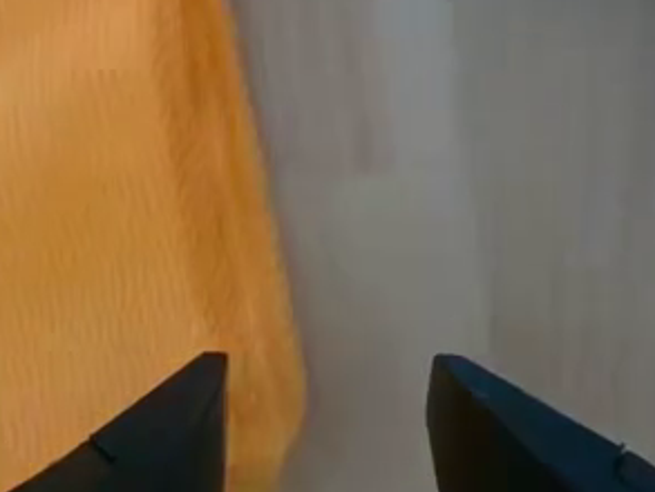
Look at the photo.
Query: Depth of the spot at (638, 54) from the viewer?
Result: I'd estimate 13.1 centimetres.
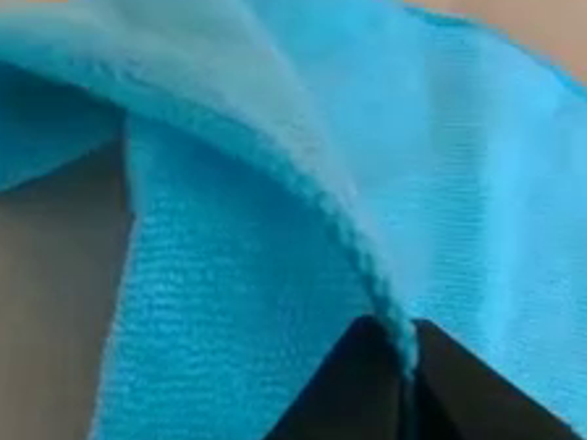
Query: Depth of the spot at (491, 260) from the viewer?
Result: I'd estimate 22.5 centimetres.
